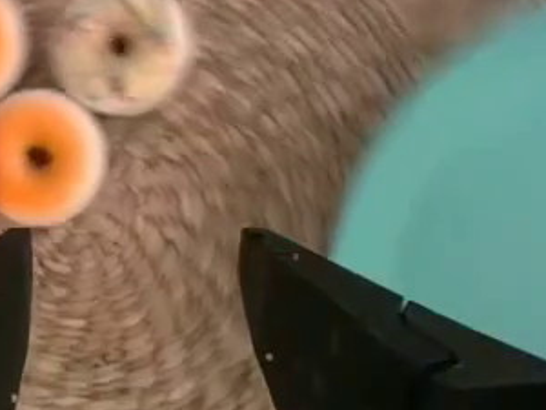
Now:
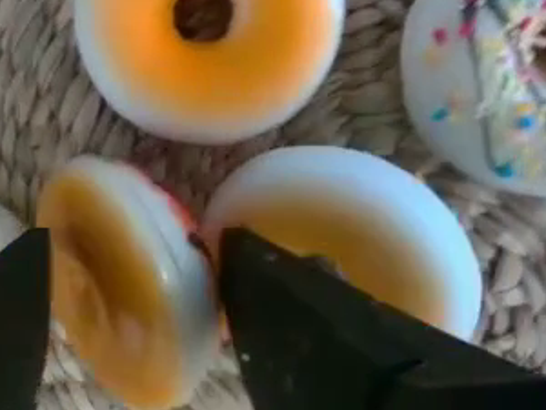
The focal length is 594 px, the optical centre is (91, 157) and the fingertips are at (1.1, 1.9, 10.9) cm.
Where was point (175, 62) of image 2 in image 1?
out of view
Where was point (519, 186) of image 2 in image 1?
[102, 105]
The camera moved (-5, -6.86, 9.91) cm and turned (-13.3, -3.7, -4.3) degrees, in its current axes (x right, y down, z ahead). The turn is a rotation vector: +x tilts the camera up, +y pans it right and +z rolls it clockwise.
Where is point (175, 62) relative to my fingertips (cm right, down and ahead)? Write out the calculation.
Match in image 1: out of view, so can't triangulate
Depth by eye ≈ 10.8 cm
Right of the camera = (x − centre x) × depth ÷ focal length = (175 − 91) × 10.8 ÷ 594 = 1.5 cm
Down from the camera = (y − centre y) × depth ÷ focal length = (62 − 157) × 10.8 ÷ 594 = -1.7 cm
Offset = (right, down, depth) − fingertips = (1.5, -1.7, 10.8) − (1.1, 1.9, 10.9) = (0.4, -3.6, -0.1) cm
Between the fingers? no
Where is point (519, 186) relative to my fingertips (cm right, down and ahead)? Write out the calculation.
Match in image 1: (102, 105)
Lens distortion: small
With the camera's turn undone = (102, 105) rotated by (13.3, 3.7, 4.3) degrees = (152, -37)
Shift in x = 152 − 519 = -367 px
Pixels from centre = 152 − 91 = 61 px
Depth = (focal length × move right − pixels from centre × move ahead) ÷ shift = (594 × (-5) − 61 × 9.91) ÷ (-367) = (-2970 − 604.51) ÷ (-367) = -3574.51 ÷ (-367) = 9.7 cm
Right of the camera = (x − centre x) × depth ÷ focal length = (519 − 91) × 9.7 ÷ 594 = 7.0 cm
Down from the camera = (y − centre y) × depth ÷ focal length = (186 − 157) × 9.7 ÷ 594 = 0.5 cm
Offset = (right, down, depth) − fingertips = (7.0, 0.5, 9.7) − (1.1, 1.9, 10.9) = (5.9, -1.4, -1.2) cm
Between the fingers? no
